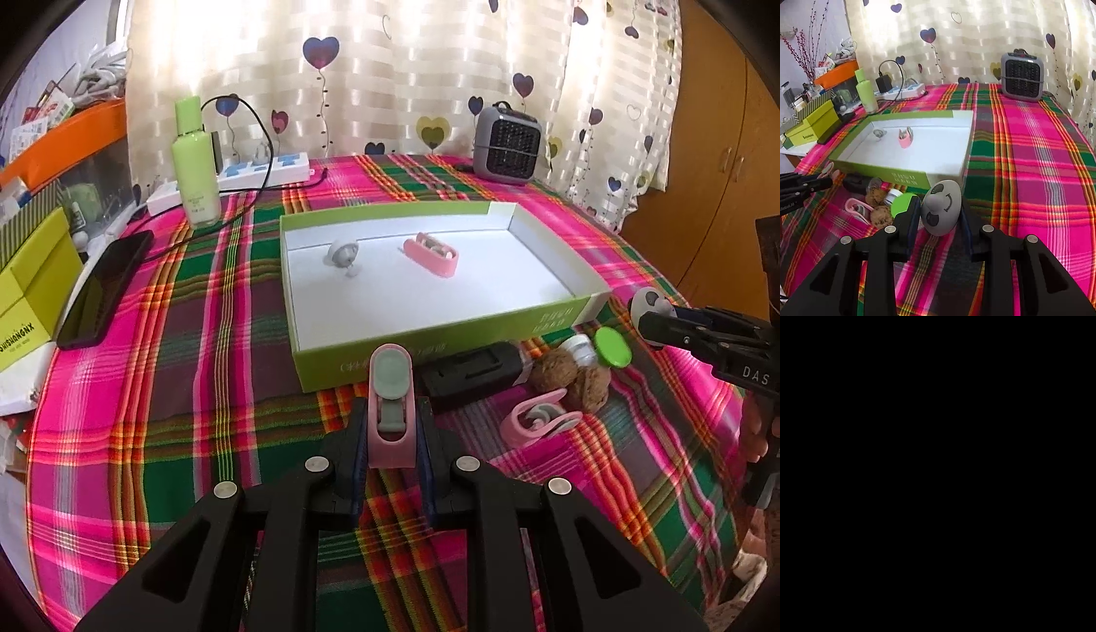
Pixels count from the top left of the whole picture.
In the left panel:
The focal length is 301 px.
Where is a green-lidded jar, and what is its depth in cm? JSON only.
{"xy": [610, 348], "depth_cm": 15.9}
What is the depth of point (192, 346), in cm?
17.2
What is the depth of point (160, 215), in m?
0.312
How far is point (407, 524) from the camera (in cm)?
11.5
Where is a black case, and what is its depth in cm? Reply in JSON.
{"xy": [470, 375], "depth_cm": 15.0}
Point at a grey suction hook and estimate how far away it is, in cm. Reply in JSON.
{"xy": [344, 255], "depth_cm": 22.1}
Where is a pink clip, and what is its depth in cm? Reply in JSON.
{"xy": [432, 253], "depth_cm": 23.0}
